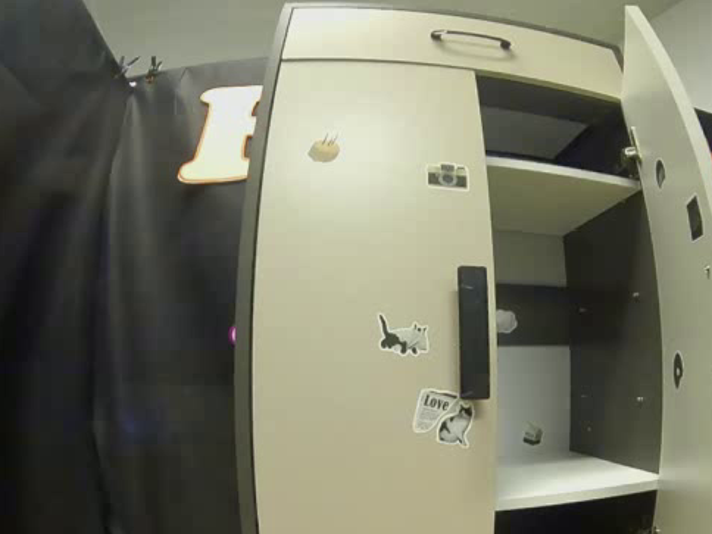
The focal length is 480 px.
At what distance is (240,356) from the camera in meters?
0.432

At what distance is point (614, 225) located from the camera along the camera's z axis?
0.613 m

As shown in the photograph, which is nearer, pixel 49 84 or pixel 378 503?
pixel 378 503

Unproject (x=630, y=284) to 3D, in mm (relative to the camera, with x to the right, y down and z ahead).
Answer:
(372, 10, 568)

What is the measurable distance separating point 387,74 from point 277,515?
58.3cm

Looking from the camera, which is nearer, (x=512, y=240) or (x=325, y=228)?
(x=325, y=228)

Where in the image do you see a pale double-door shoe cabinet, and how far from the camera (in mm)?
[364, 452], 414 mm

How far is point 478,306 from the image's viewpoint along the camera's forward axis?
1.399ft

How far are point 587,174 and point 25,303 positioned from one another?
882 mm

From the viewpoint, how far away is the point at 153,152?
0.955 m

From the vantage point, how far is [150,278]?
0.872 m

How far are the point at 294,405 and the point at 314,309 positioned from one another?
4.16 inches

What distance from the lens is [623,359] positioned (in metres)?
0.572

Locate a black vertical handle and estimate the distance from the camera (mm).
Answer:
(474, 333), 421 mm

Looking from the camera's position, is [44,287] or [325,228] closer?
[325,228]

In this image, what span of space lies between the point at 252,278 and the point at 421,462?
264mm

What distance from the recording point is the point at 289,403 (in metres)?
0.424

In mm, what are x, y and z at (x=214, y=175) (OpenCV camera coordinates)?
(-288, -222, 924)

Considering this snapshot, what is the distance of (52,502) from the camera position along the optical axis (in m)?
0.602
